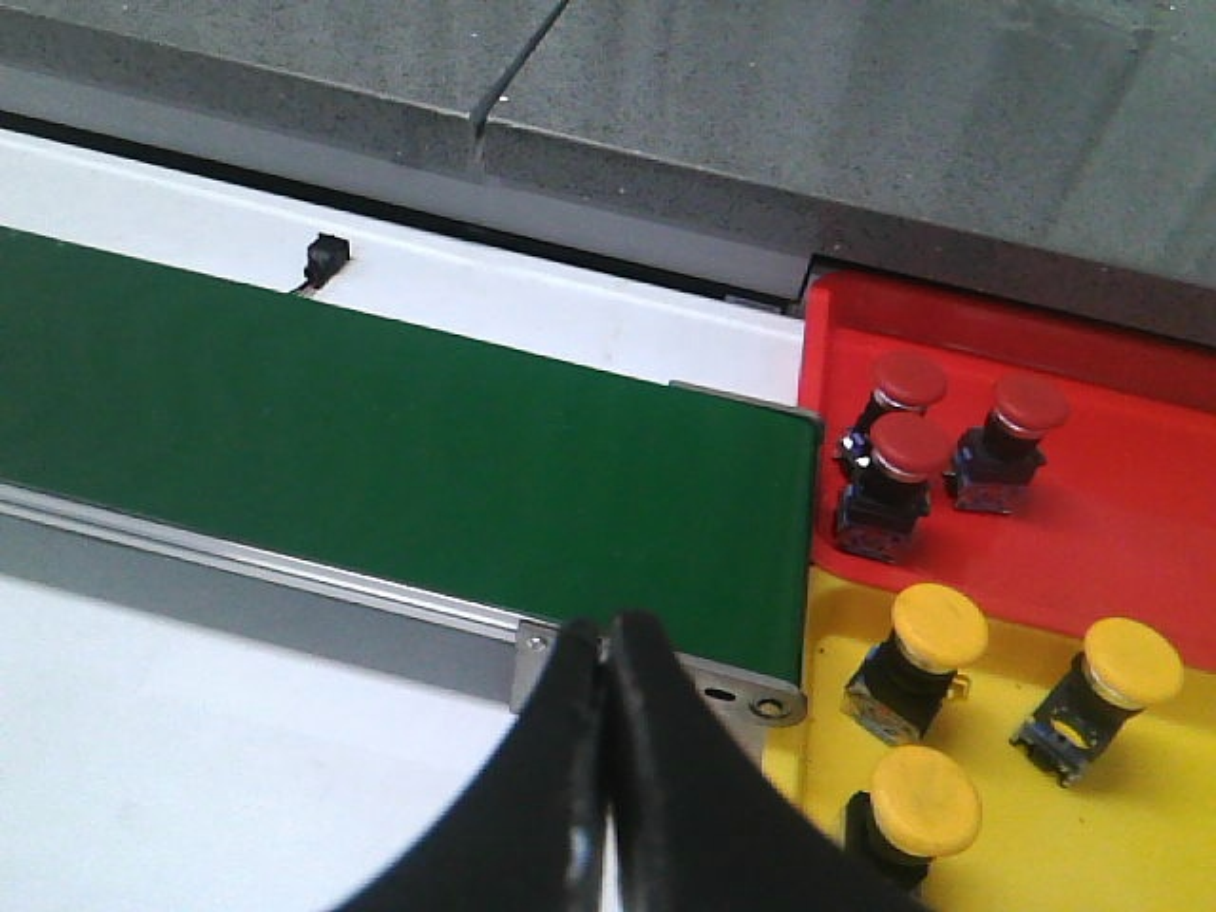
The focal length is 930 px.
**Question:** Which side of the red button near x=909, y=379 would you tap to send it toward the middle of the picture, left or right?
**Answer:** right

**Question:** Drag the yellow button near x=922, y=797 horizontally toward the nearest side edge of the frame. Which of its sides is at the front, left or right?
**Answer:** right

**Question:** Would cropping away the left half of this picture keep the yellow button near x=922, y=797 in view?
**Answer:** yes

